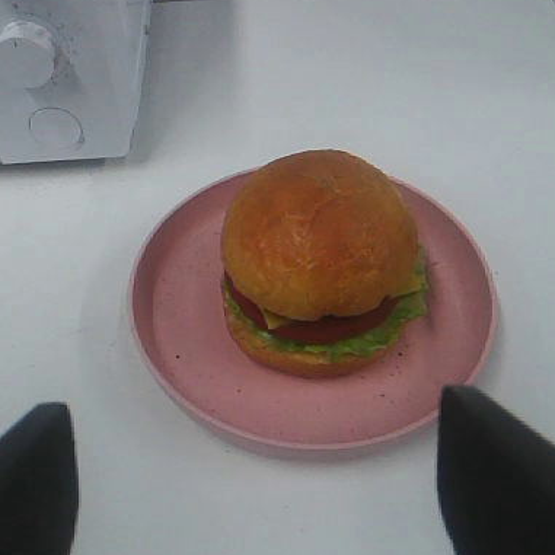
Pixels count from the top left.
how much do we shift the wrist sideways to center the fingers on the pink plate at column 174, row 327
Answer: Left: 3.4 centimetres
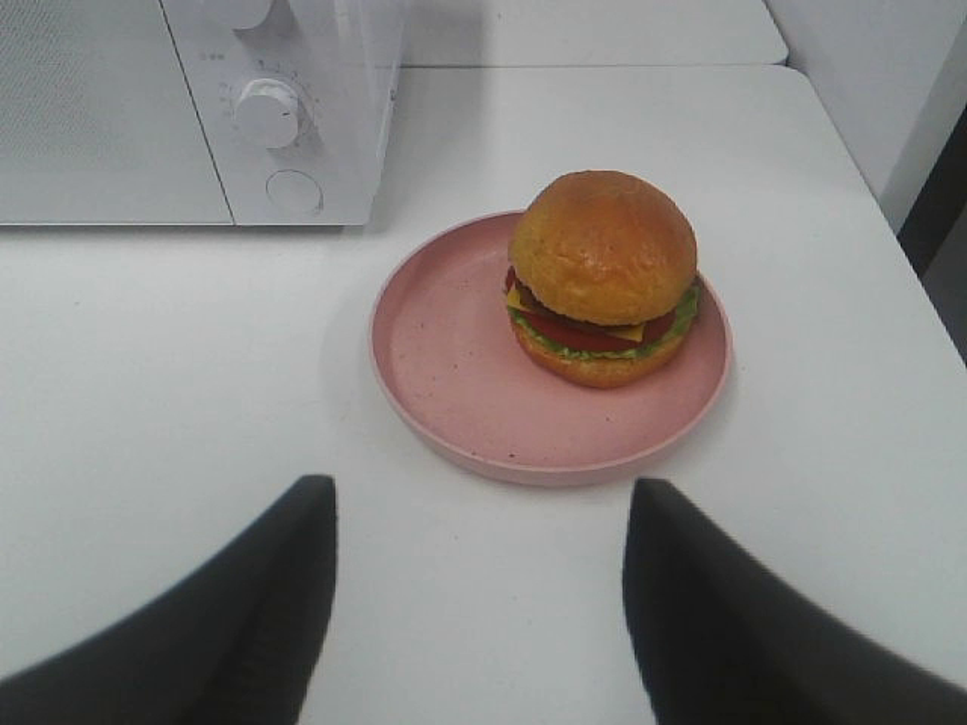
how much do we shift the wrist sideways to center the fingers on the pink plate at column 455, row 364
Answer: Left: 1.1 centimetres
